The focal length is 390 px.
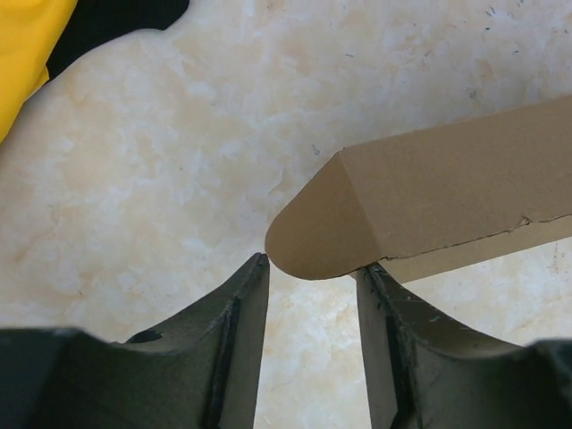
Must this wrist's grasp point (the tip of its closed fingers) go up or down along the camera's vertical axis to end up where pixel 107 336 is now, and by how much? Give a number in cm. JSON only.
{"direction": "down", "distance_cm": 8.6}

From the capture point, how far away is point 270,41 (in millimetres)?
344

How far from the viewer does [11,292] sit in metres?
0.34

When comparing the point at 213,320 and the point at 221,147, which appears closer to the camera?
the point at 213,320

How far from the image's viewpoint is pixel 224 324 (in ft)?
0.28

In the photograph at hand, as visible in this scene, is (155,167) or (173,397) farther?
(155,167)

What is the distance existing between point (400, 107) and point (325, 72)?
0.07 metres

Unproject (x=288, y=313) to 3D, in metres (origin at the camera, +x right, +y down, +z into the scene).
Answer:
(0.002, 0.087, 0.343)

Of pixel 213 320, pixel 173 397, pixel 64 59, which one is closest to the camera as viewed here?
pixel 173 397

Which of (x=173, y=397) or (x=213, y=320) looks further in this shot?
(x=213, y=320)

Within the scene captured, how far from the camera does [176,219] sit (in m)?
0.34

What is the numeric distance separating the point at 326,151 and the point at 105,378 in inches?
12.52

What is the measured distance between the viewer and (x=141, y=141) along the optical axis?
344 mm

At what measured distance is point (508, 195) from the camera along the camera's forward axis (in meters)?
0.15

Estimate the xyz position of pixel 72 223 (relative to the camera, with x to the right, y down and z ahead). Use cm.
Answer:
(-18.3, 0.8, 34.4)

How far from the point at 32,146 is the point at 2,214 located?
64mm

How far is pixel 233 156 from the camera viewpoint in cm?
34.4

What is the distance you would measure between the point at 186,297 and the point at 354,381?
0.17 meters

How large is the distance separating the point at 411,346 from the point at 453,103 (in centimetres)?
33.2

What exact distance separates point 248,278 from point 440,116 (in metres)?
0.29

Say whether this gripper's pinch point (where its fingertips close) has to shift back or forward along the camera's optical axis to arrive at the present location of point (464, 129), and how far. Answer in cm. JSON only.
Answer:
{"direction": "forward", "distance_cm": 1.9}

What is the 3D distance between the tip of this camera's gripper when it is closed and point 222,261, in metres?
0.21

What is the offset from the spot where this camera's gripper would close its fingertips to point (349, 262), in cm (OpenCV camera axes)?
(1.6, 0.0, 0.7)

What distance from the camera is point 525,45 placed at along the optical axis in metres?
0.34

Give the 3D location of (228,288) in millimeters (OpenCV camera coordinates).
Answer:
(-16, 21, 111)

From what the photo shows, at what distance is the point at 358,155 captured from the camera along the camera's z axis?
16.8 centimetres

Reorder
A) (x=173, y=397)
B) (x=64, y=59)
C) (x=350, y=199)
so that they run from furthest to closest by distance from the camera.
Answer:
(x=64, y=59), (x=350, y=199), (x=173, y=397)
